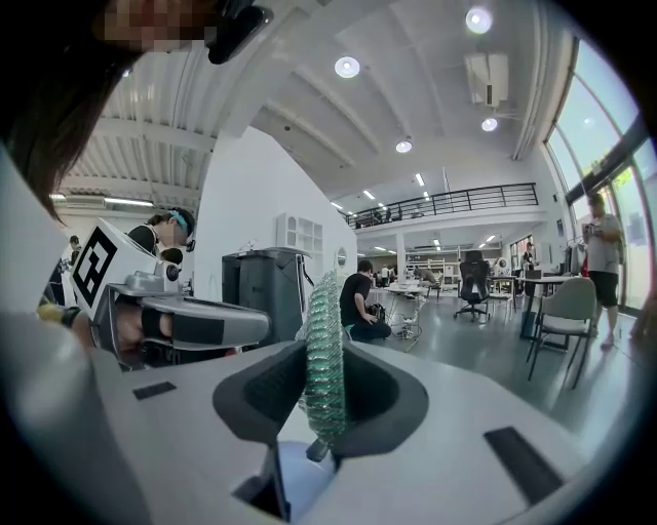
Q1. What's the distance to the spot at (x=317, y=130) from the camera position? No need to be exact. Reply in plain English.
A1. The range from the camera to the spot at (x=317, y=130) is 4.30 m.

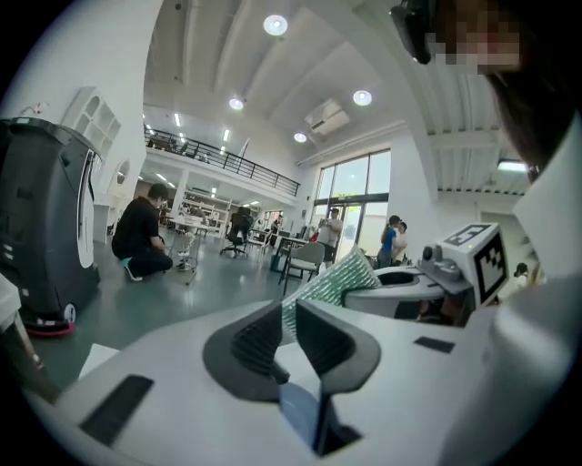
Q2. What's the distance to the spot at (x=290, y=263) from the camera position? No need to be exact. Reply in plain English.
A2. The range from the camera to the spot at (x=290, y=263) is 1.83 m.

